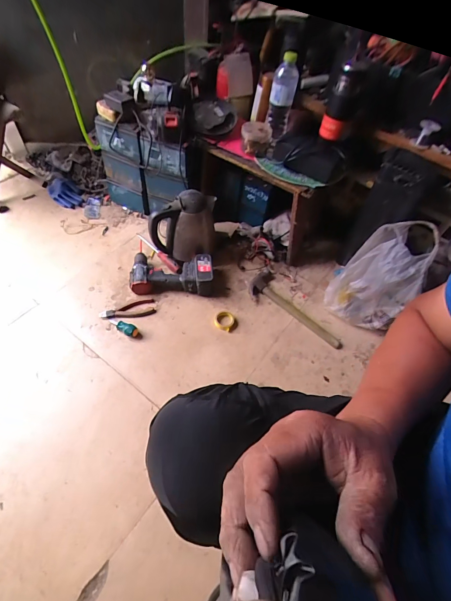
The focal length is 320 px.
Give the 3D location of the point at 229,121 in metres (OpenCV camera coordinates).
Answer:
(0.012, -0.580, 1.037)

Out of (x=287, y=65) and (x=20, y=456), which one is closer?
(x=20, y=456)

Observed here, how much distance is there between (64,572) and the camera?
603 millimetres

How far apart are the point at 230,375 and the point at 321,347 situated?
278 millimetres

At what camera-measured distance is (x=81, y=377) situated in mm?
812

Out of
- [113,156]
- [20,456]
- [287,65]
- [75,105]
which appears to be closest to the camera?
[20,456]

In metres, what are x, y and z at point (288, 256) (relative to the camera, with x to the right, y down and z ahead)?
(0.212, -0.150, 1.084)

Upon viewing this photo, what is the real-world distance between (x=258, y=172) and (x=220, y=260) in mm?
318

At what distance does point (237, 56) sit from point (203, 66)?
16.1cm

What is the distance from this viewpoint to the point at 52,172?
1260 millimetres

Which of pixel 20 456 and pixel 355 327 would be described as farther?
pixel 355 327

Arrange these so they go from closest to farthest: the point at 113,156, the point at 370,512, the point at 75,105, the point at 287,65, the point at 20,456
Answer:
the point at 370,512 < the point at 20,456 < the point at 75,105 < the point at 287,65 < the point at 113,156

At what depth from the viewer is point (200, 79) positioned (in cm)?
108.2

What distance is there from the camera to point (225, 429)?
11.60 inches

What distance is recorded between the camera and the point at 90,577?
1.966 feet

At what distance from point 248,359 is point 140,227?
0.613m

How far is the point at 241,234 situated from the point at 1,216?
2.760ft

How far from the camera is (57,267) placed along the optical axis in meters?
1.016

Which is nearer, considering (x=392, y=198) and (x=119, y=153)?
(x=392, y=198)

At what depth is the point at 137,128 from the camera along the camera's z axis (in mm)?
943

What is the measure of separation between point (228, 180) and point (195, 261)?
0.989 feet

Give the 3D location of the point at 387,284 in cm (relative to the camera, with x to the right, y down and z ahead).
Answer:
(44.3, -4.2, 87.5)

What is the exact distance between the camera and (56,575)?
0.600 metres
